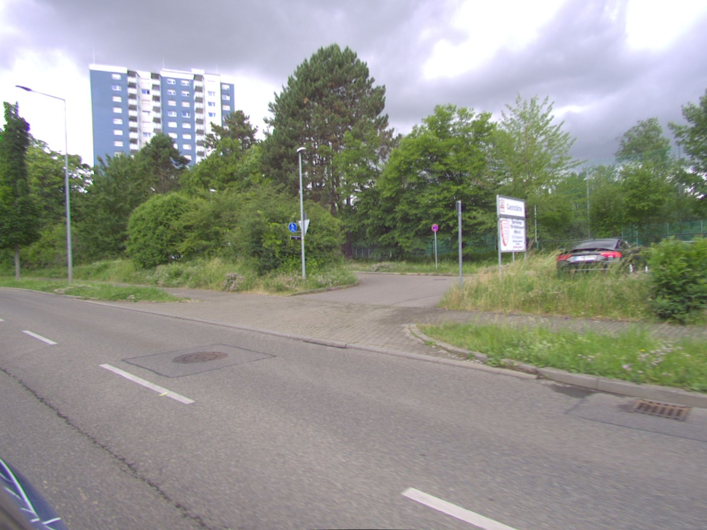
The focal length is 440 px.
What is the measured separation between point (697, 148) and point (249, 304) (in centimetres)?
2386

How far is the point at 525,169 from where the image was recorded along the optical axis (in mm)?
26097

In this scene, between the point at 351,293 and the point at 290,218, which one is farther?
the point at 290,218

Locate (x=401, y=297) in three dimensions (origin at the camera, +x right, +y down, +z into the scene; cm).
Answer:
(175, 114, 1613)

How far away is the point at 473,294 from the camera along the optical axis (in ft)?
40.3

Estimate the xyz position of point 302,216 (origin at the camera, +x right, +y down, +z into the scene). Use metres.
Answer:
(-2.25, -2.10, 19.63)

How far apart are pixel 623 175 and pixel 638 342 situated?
21923 millimetres

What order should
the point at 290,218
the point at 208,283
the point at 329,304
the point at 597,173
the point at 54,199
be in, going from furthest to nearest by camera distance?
the point at 54,199 → the point at 597,173 → the point at 208,283 → the point at 290,218 → the point at 329,304

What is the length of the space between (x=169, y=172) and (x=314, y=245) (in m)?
49.5

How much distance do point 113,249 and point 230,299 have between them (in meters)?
27.0

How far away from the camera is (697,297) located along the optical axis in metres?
8.31

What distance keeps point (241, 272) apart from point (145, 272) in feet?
34.2

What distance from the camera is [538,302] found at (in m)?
10.7

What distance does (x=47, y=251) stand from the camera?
4338 cm

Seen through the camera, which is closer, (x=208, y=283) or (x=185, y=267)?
(x=208, y=283)

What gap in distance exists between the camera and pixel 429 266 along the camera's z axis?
104 feet

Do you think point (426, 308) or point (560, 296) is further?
point (426, 308)

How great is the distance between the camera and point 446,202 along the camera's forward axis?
2912cm

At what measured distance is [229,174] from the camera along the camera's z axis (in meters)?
48.5

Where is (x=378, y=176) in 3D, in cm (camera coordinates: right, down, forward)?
(200, -699, 3575)

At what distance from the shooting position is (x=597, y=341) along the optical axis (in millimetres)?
6195

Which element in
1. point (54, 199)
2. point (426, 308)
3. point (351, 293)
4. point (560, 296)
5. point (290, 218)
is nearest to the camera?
point (560, 296)

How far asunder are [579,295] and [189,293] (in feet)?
56.7
